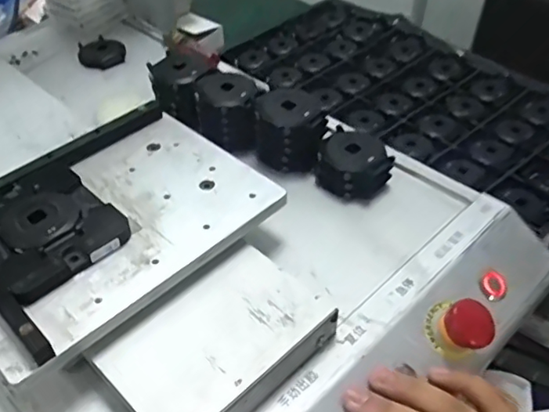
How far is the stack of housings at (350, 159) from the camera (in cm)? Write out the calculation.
Endpoints: (317, 164), (393, 164)
True size: about 5.8 cm
Size in the image = 393 - 317 = 76 px
Focal length: about 560 px
Distance = focal length * true size / size in the image = 560 * 5.8 / 76 = 42.7 cm
